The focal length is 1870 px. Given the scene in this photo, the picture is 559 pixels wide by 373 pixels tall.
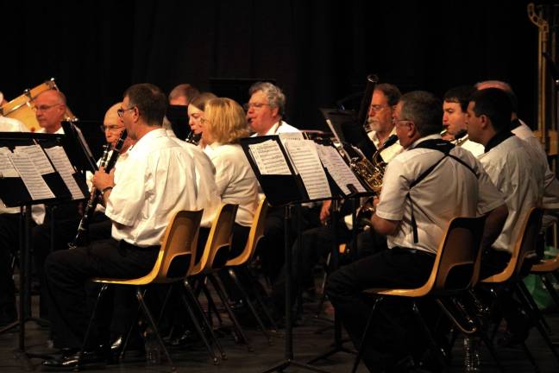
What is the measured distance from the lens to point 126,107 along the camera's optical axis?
10.5 metres

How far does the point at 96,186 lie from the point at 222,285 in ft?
13.0

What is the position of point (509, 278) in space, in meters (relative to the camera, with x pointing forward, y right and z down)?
(10.02, 1.23, 0.49)

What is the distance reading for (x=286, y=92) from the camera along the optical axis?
18.6 meters

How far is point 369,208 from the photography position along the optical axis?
10.3 metres

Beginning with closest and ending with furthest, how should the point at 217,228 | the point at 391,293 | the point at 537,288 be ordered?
the point at 391,293 → the point at 217,228 → the point at 537,288

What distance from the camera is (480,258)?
30.6 feet

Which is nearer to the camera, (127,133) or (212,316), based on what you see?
(127,133)

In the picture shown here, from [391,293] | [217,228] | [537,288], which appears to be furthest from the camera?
[537,288]

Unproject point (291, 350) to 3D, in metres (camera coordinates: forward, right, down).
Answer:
(9.83, 0.06, 0.86)

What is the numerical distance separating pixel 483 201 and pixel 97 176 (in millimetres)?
2233

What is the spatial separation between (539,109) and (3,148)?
6907 millimetres

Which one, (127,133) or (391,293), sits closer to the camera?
(391,293)

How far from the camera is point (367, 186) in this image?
31.9 ft

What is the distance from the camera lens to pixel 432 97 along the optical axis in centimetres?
935

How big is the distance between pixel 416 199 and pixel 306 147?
66 centimetres

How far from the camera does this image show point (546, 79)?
15.9 m

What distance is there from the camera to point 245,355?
1102cm

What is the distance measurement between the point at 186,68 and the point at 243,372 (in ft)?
30.2

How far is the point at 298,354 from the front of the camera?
36.3 feet

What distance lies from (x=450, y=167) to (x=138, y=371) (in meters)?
2.19

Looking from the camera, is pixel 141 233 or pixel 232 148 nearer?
pixel 141 233

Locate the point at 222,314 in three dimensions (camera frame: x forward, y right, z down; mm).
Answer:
(13680, -419, 935)
